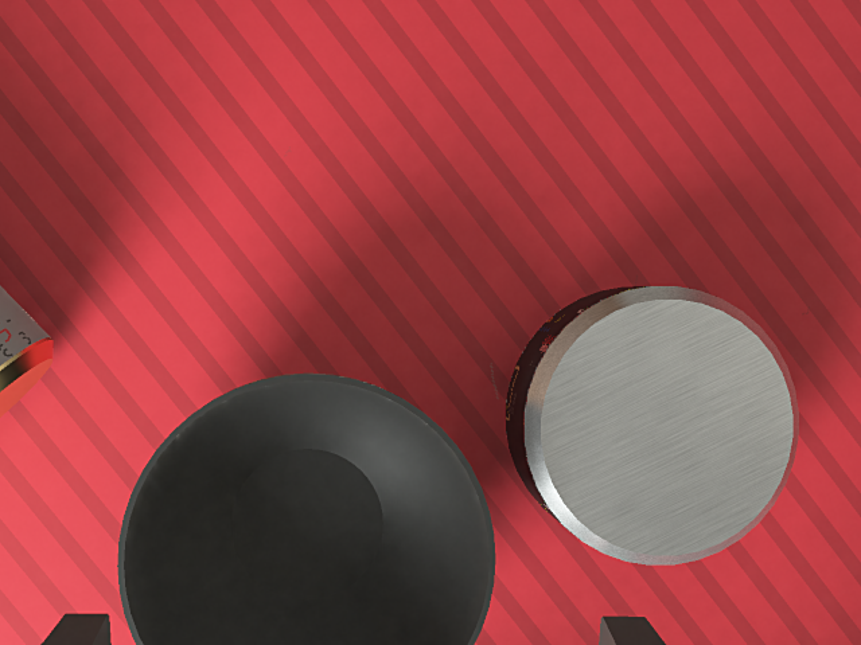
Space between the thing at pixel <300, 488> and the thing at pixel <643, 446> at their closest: 0.8 inches
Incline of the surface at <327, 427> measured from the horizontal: 41 degrees
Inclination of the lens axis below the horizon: 82 degrees
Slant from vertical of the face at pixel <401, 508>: 52 degrees
